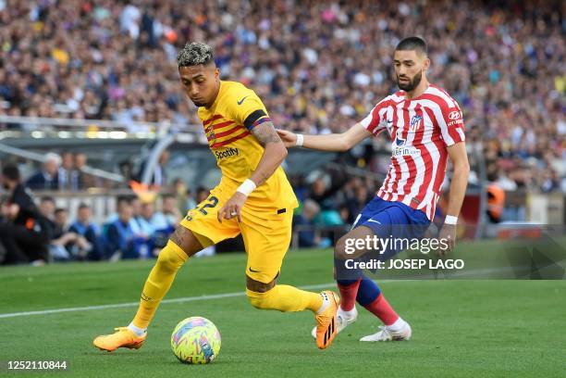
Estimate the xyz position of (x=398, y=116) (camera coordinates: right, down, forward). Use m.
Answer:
(0.88, -0.56, 8.60)

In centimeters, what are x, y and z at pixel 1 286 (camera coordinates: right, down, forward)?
(-345, 120, 1377)

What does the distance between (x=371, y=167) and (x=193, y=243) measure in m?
17.3

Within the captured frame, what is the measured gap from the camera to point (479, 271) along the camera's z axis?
57.4 feet

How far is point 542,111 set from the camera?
126 feet

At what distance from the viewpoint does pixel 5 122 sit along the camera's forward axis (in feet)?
64.4

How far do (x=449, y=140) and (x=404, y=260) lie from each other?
278 cm

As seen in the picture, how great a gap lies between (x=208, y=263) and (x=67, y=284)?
432cm

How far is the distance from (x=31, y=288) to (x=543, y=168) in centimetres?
2192

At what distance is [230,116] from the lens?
25.7 feet

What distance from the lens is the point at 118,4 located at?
86.8 ft

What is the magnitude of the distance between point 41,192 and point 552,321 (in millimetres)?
10917

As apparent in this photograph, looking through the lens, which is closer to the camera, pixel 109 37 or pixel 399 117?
pixel 399 117

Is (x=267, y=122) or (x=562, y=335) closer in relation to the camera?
(x=267, y=122)

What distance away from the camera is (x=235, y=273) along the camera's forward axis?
16.3 m

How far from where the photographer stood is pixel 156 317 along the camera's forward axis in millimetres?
10625

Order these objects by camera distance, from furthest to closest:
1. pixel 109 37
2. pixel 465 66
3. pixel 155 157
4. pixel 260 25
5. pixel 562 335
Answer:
1. pixel 465 66
2. pixel 260 25
3. pixel 109 37
4. pixel 155 157
5. pixel 562 335

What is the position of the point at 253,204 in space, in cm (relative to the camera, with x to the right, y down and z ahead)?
(-21, 11, 802)

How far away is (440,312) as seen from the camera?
11211mm

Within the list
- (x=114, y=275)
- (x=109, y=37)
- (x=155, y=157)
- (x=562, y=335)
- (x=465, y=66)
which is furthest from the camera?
(x=465, y=66)

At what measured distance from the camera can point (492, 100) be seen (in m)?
37.1

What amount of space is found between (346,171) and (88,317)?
14.4m
